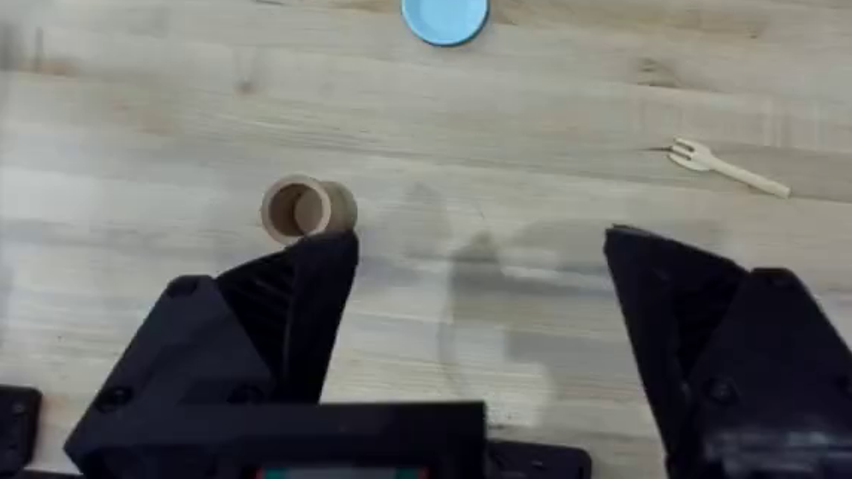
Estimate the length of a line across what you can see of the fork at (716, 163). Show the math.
Physical size ≈ 11.6 cm
Edges: (668, 147), (788, 187)
Size in pixels = √((788 - 668)² + (187 - 147)²) = 126 px
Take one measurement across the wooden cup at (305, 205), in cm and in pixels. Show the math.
Physical size ≈ 7.6 cm
Edges: (260, 217), (350, 195)
Size in pixels = √((350 - 260)² + (217 - 195)²) = 93 px
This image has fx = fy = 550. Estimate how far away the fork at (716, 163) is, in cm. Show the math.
Distance = focal length · physical size / size in pixels = 550 · 11.6 / 126 = 50.6 cm
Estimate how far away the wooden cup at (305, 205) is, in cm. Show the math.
Distance = focal length · physical size / size in pixels = 550 · 7.6 / 93 = 44.9 cm
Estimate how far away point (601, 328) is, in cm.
49.3
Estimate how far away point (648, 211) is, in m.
0.50
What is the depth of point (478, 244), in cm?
49.8
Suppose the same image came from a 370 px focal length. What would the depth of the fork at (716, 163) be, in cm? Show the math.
Distance = focal length · physical size / size in pixels = 370 · 11.6 / 126 = 34.1 cm
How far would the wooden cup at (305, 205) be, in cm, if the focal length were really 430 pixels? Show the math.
Distance = focal length · physical size / size in pixels = 430 · 7.6 / 93 = 35.1 cm
